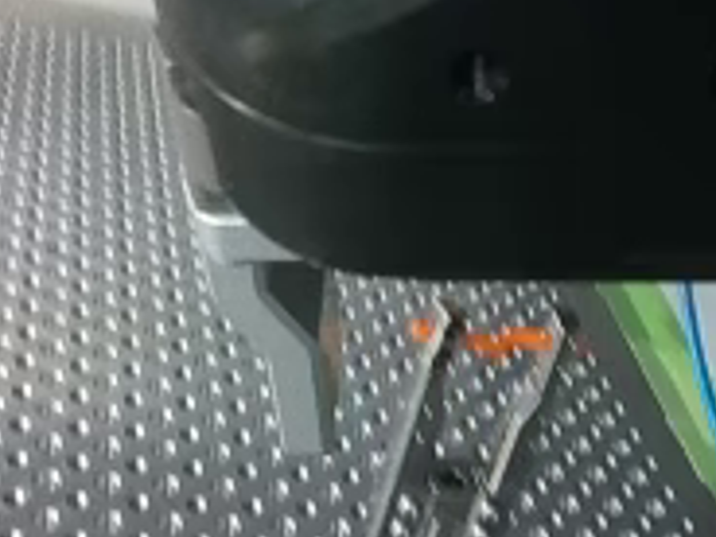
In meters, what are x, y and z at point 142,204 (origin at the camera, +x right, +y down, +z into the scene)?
(-0.108, -0.032, 0.611)

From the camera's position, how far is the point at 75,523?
40.0cm

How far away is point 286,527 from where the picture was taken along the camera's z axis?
0.423 m

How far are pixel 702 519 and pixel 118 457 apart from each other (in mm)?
237

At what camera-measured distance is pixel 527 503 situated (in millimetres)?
464

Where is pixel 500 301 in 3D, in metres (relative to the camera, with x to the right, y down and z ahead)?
(0.073, 0.017, 0.605)

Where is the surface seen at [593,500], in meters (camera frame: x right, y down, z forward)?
(0.096, 0.095, 0.473)

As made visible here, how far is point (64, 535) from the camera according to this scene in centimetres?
39.4

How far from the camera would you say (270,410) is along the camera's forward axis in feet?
1.578

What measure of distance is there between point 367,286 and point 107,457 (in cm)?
19.2

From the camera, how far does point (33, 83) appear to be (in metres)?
0.710

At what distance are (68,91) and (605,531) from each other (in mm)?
423

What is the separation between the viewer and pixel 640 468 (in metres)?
0.500

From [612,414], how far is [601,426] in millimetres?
14

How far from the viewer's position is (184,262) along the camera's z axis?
569 millimetres

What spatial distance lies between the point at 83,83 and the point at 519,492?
398 mm

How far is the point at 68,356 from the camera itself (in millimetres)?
482
